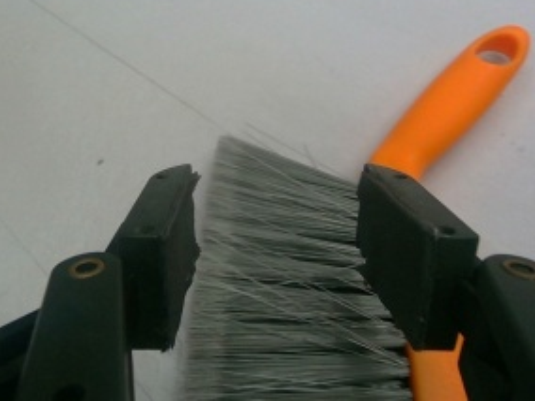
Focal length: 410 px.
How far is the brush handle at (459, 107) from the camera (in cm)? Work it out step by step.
Real size ≈ 2.3 cm
Endpoints: (433, 83), (475, 121)
Size in pixels = √((475 - 433)² + (121 - 83)²) = 57 px
Distance = focal length · real size / size in pixels = 410 · 2.3 / 57 = 16.5 cm
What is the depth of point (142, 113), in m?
0.193
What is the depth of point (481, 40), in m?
0.183
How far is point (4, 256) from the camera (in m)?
0.157
